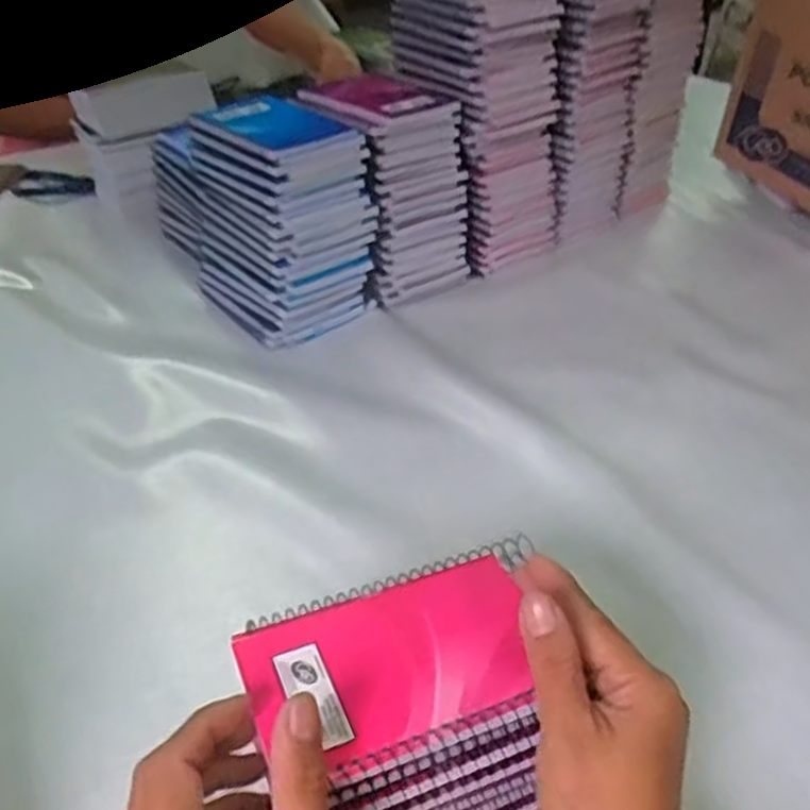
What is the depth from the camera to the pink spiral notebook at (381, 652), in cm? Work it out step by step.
Edges: (230, 647), (531, 551)
True size across the line of sight ≈ 13.8 cm
Apparent size = sqrt((531 - 230)^2 + (647 - 551)^2) = 316 px
Focal length ≈ 850 px
Distance = focal length * true size / apparent size = 850 * 13.8 / 316 = 37.1 cm
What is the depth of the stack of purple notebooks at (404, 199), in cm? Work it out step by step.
Edges: (363, 74), (444, 290)
True size across the line of sight ≈ 21.8 cm
Apparent size = sqrt((444 - 363)^2 + (290 - 74)^2) = 231 px
Distance = focal length * true size / apparent size = 850 * 21.8 / 231 = 80.2 cm
